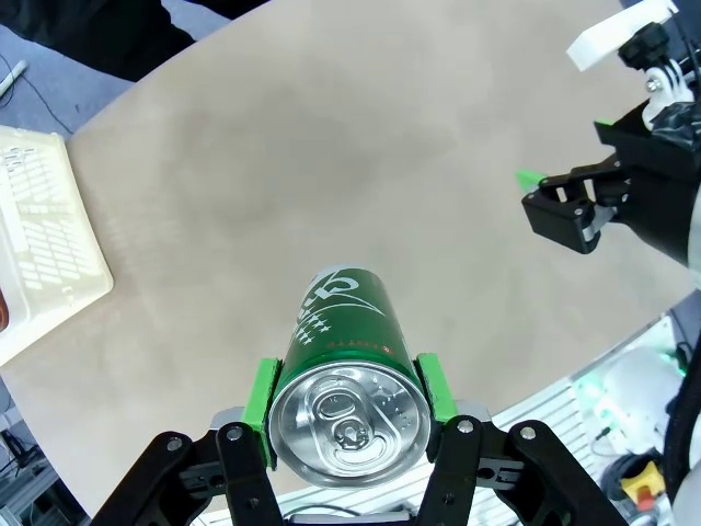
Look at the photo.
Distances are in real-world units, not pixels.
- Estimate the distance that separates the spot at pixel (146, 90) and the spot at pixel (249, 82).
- 14.6 centimeters
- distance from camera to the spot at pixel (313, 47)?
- 42.3 centimeters
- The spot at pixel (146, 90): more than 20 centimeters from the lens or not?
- yes
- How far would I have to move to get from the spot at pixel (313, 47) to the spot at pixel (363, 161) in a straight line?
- 15.5 centimeters
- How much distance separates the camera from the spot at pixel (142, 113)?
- 44.1 centimeters
